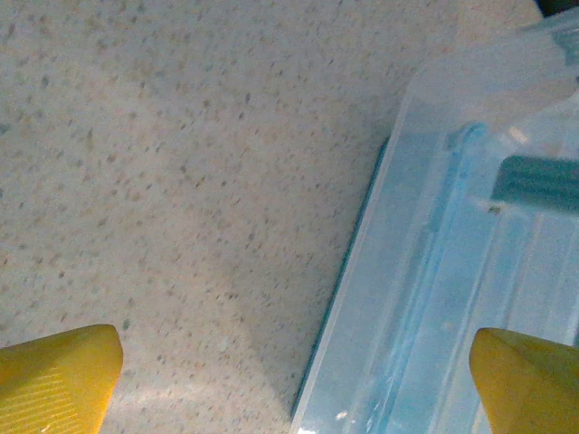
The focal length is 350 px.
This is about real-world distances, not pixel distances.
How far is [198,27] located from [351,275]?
19.1cm

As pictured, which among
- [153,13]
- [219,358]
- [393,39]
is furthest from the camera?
[393,39]

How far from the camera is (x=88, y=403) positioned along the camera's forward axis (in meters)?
0.081

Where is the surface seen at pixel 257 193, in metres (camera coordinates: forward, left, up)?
(0.220, 0.020, 0.015)

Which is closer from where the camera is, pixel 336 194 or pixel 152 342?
pixel 152 342

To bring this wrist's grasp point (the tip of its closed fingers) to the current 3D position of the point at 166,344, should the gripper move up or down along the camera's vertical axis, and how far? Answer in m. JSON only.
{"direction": "down", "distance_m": 0.038}

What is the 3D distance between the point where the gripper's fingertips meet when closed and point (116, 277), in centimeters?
12.0

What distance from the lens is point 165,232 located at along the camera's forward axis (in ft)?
0.614

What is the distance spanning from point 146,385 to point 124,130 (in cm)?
13.7

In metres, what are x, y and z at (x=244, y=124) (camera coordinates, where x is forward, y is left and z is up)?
(0.207, 0.026, 0.054)

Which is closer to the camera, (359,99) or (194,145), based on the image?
(194,145)

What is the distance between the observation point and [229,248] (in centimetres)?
21.3

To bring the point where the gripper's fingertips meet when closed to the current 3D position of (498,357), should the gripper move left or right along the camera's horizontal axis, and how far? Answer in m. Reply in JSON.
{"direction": "right", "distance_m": 0.048}

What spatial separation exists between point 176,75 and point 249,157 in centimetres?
6.0

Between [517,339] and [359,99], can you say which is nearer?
[517,339]

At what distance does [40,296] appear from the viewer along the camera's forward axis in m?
0.156

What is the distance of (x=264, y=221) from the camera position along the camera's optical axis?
227mm

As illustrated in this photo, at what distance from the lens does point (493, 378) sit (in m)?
0.084

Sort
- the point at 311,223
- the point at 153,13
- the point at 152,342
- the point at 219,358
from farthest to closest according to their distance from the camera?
the point at 311,223, the point at 219,358, the point at 152,342, the point at 153,13

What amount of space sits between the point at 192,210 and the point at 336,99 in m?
0.129

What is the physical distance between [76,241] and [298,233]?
5.29 inches

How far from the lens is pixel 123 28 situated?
0.526 ft

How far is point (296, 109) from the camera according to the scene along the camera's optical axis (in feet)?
0.749

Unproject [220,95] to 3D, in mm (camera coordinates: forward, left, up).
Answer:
(194, 38, 67)

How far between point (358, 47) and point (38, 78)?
20.1 centimetres

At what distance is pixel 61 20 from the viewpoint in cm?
14.6

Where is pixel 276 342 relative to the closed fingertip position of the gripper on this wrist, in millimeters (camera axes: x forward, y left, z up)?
(156, 10, -55)
